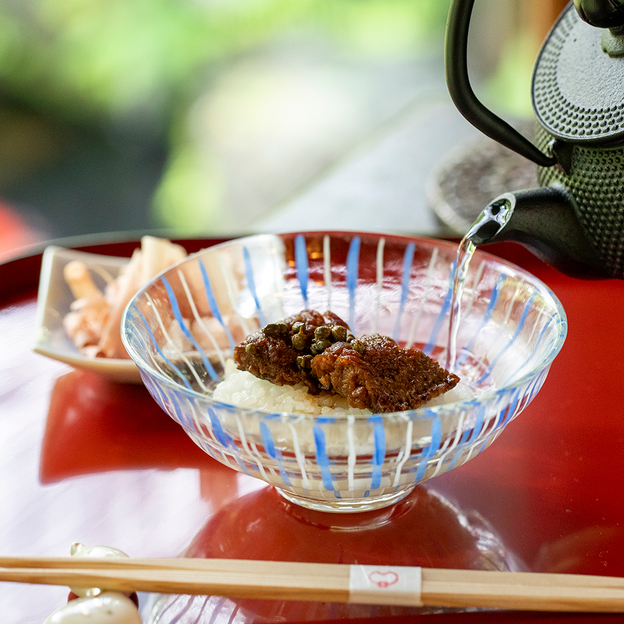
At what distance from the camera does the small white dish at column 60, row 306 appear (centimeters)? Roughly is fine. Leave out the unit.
42
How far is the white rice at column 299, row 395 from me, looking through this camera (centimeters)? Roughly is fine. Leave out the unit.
32
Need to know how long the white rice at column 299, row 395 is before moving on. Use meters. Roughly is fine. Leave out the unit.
0.08
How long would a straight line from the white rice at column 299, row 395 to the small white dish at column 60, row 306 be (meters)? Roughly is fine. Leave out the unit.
0.14
